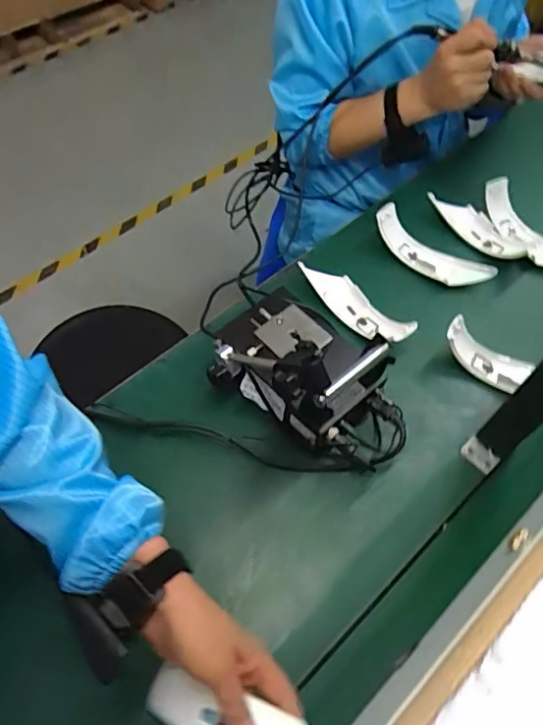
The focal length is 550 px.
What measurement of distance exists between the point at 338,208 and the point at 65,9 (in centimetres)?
206.1

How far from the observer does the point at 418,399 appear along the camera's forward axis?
70.5 cm

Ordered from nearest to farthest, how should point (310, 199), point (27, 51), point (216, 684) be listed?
point (216, 684) → point (310, 199) → point (27, 51)

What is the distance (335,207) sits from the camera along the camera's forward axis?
1.050 m

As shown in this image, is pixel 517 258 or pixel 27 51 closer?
pixel 517 258

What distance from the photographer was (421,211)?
872mm

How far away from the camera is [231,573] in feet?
1.879

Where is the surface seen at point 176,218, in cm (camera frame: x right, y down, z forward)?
(-33.9, -50.8, 195.8)

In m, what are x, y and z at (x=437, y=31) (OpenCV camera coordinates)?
(0.213, -0.425, 0.731)

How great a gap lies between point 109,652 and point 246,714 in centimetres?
11.2

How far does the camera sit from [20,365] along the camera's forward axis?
39.1 cm

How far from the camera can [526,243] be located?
0.829 metres

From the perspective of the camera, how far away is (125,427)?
0.641 metres

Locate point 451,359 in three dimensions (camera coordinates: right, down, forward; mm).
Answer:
(239, -4, 735)

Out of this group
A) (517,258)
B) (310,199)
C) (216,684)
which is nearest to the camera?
(216,684)

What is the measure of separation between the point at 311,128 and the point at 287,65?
0.101 meters

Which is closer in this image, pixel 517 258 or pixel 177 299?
pixel 517 258

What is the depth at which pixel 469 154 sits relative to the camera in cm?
115.9

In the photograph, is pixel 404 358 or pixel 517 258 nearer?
pixel 404 358

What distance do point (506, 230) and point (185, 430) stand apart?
1.940 ft

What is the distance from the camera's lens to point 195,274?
180.7 cm

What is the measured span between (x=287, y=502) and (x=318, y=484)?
4.2 centimetres

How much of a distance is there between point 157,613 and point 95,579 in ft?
0.173
